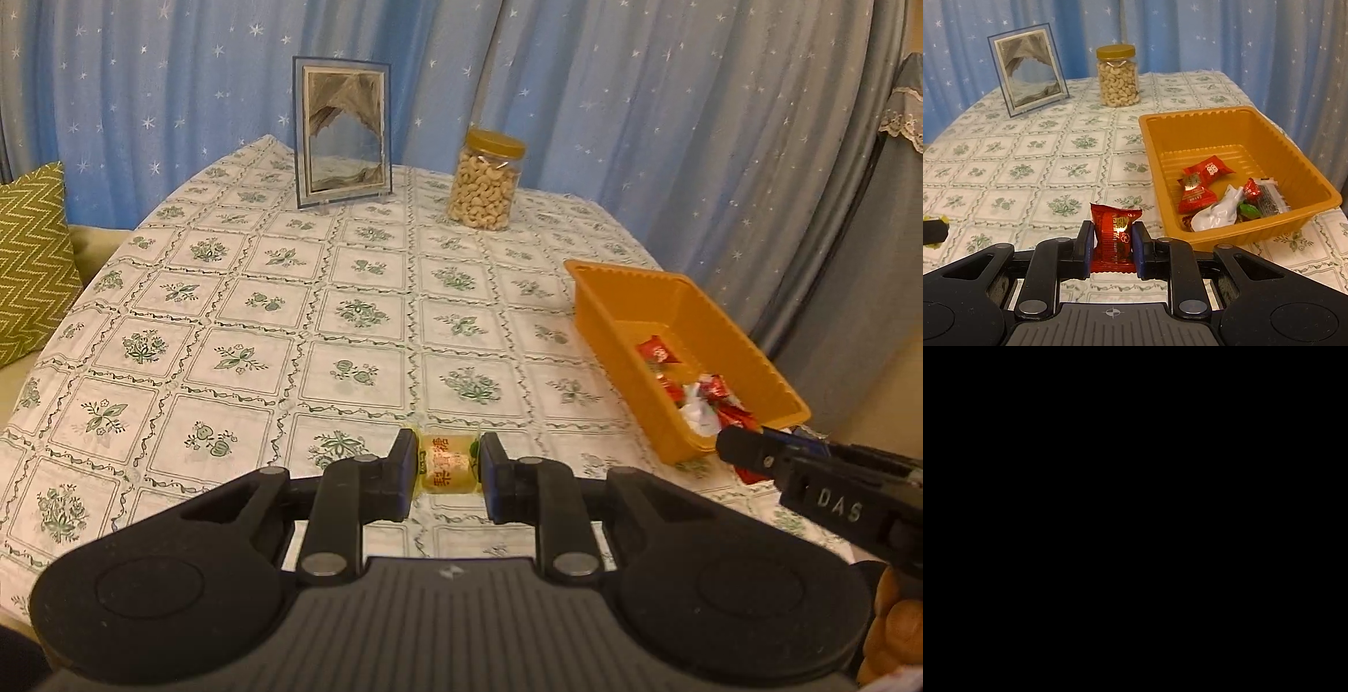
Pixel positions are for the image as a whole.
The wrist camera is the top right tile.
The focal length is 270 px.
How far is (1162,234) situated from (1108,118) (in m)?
0.34

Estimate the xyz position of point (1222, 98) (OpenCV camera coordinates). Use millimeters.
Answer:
(218, -182, 640)

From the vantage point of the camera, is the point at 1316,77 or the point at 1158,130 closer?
the point at 1158,130

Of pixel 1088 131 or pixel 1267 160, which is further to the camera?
pixel 1088 131

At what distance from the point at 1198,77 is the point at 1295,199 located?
0.57 meters

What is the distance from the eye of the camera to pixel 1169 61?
908mm

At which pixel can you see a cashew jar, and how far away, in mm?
(1117, 76), 604 mm

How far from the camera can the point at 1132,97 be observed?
0.64 metres

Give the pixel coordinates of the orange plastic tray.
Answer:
[1299, 220]

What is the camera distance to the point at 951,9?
72.9 cm

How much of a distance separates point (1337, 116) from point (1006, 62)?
1342 mm

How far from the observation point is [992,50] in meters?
0.55

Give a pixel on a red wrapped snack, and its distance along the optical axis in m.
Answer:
(1115, 235), 0.134 m

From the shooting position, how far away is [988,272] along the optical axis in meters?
0.07

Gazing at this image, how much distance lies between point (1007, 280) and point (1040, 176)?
0.38 metres

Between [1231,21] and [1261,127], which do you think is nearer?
[1261,127]

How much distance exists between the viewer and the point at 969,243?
321 mm

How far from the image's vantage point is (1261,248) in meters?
0.29

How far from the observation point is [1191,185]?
348 mm

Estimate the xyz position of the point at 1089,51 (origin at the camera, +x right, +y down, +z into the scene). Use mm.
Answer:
(-148, -401, 835)
